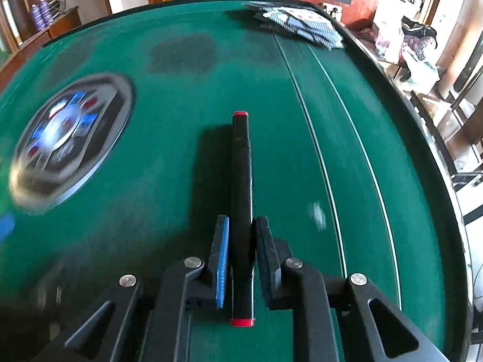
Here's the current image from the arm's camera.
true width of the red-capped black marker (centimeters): 1.2
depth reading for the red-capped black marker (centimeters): 10.7
